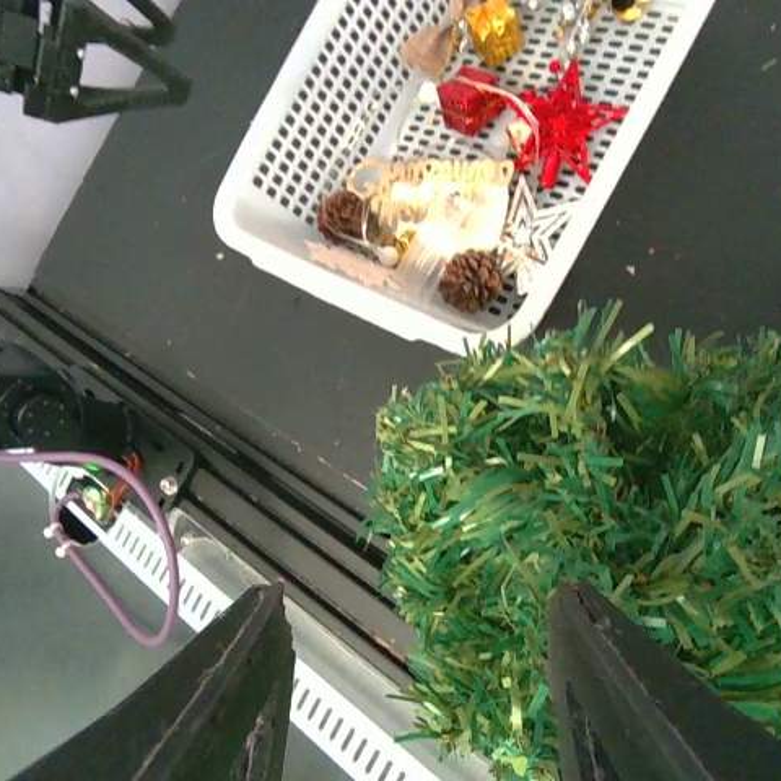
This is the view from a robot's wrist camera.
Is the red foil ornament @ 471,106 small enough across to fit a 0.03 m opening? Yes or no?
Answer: No.
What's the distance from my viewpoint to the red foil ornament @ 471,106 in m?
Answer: Around 0.46 m.
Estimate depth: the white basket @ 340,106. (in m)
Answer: Around 0.50 m.
